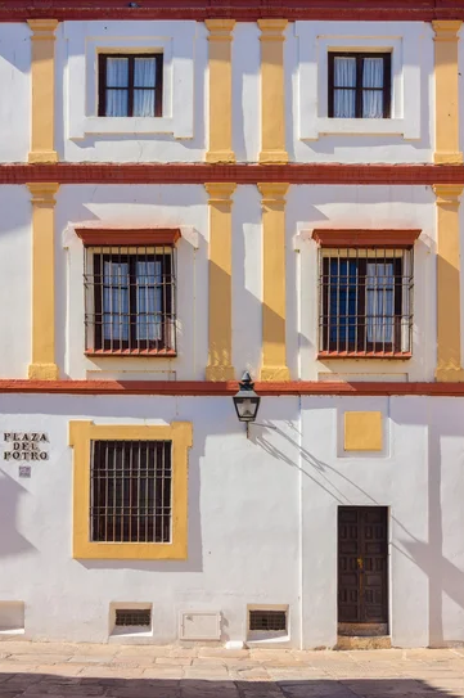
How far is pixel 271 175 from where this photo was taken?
9725mm

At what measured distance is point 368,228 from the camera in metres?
9.66

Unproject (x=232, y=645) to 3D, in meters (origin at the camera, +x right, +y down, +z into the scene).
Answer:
(0.00, 3.69, 9.44)

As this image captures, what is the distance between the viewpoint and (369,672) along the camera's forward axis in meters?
8.45

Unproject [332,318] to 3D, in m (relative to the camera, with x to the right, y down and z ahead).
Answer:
(1.28, -0.40, 9.75)

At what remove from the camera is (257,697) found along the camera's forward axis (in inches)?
291

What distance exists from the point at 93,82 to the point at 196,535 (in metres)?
5.95

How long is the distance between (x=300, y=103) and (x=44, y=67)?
3349 millimetres

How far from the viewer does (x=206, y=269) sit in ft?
31.9

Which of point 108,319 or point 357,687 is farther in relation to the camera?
point 108,319

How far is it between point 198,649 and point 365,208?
5911 mm

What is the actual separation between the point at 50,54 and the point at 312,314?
4.78 metres

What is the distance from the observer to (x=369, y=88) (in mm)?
9991

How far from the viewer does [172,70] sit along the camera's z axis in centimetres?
985

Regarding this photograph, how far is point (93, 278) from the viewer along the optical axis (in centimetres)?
974

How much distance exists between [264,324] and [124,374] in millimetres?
1894

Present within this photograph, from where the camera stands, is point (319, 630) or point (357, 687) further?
point (319, 630)

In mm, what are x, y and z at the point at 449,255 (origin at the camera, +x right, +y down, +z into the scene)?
(2769, -1197, 9724)

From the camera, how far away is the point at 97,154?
9.79 meters

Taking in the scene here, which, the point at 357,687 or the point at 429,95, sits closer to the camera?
the point at 357,687

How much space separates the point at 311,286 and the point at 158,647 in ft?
16.1
